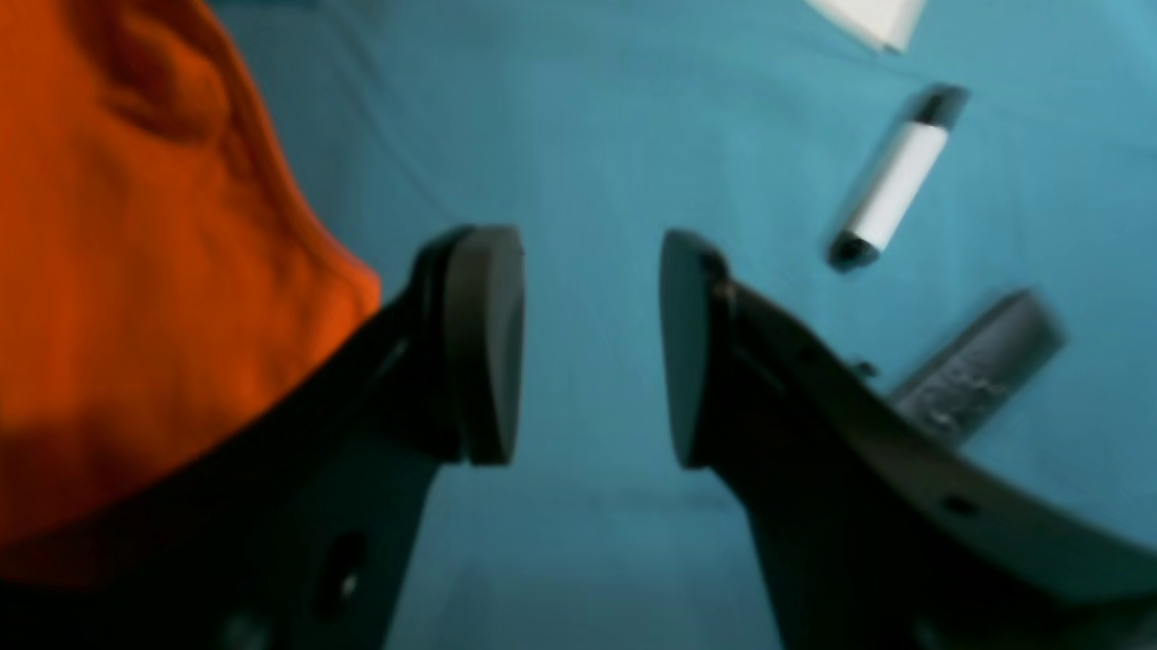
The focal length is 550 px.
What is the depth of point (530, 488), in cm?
22.1
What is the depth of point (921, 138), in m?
0.323
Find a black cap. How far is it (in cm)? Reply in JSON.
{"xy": [946, 97], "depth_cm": 34.7}
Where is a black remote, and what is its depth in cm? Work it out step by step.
Location: (960, 388)
Opposite edges: (954, 340), (1006, 401)
Apparent size = sqrt((1006 - 954)**2 + (401 - 340)**2) = 80 px
Real size ~ 4.7 cm
Depth = focal length * real size / apparent size = 550 * 4.7 / 80 = 32.3 cm
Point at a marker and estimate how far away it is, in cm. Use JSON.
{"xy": [861, 243], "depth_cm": 29.4}
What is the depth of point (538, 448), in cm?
22.5
